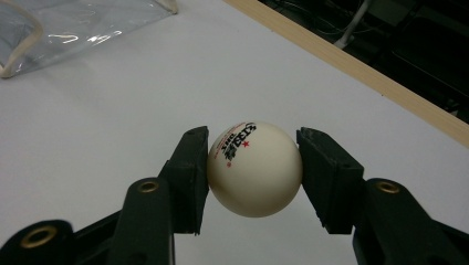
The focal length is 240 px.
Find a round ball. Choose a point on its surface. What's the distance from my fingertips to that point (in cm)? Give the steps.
Where the fingertips would meet: at (253, 146), depth ≈ 11.2 cm
Round ball: at (256, 168), depth ≈ 8.5 cm
Ahead = object depth − fingertip depth = 8.5 − 11.2 = -2.7 cm
Right of the fingertips ≈ -0.1 cm
Down from the fingertips ≈ 0.6 cm
Total distance = √(ahead² + right² + down²) = √((-2.7)² + (-0.1)² + 0.6²) = 2.8 cm
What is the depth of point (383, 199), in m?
0.063
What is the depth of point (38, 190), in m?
0.204
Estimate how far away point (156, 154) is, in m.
0.241
